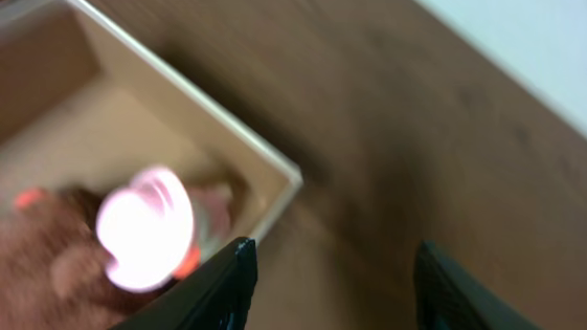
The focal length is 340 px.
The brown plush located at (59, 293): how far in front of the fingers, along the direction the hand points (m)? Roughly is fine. 0.04 m.
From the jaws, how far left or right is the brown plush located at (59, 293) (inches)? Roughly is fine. About 5 in to the left, I think.
